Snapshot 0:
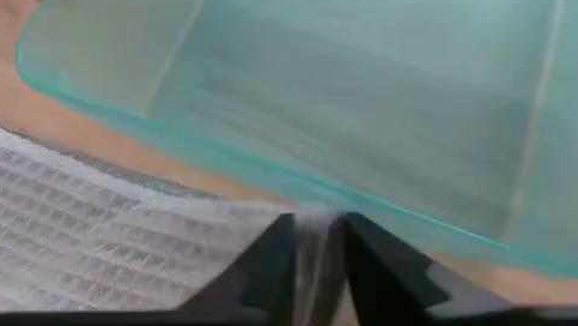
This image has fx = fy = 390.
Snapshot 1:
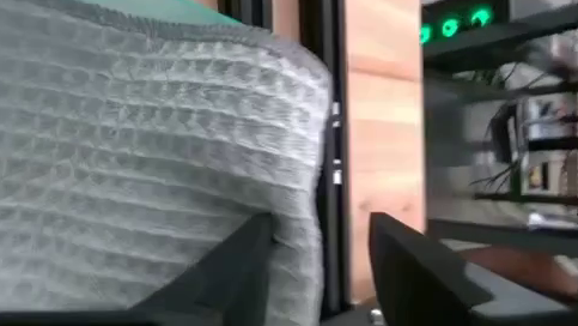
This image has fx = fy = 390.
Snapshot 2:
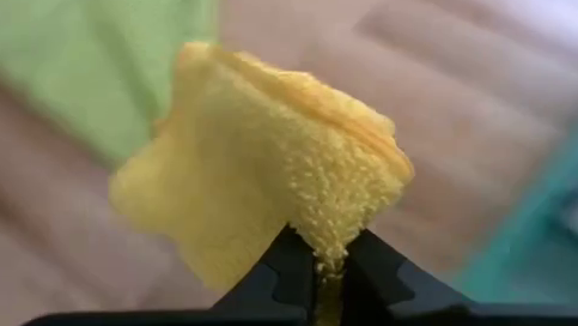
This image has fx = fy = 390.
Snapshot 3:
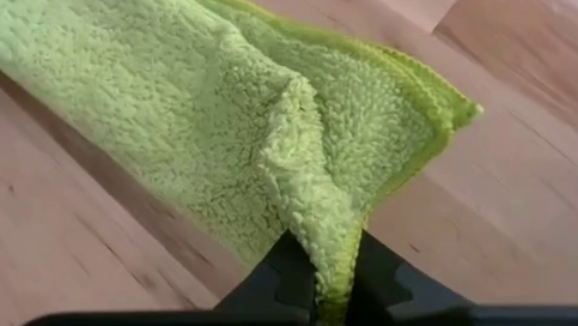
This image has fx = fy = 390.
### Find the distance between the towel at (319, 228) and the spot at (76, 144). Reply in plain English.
The distance is about 135 millimetres.

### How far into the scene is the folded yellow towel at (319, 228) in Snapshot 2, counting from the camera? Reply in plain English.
Looks like 88 millimetres.

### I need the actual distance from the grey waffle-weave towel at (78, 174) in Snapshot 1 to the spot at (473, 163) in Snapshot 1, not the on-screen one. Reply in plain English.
I'd say 1944 millimetres.

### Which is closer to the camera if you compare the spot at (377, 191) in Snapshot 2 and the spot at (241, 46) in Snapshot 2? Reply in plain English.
the spot at (377, 191) in Snapshot 2

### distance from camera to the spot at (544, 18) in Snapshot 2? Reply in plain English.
Depth: 264 millimetres.

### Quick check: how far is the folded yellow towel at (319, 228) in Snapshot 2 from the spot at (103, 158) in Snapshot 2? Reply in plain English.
About 203 millimetres.

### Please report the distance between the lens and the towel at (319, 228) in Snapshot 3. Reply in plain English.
90 millimetres, roughly.

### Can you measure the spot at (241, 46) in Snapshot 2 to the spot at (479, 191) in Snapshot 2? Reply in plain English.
Just about 181 millimetres.

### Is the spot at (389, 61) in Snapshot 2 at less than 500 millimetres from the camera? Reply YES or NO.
YES.

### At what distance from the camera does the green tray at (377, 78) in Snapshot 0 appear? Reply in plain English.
Around 180 millimetres.

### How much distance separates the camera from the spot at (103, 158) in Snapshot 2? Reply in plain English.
Its depth is about 246 millimetres.

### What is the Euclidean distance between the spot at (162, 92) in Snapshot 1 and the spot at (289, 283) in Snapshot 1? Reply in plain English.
Roughly 75 millimetres.

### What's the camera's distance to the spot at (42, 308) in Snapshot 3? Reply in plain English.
That's 168 millimetres.

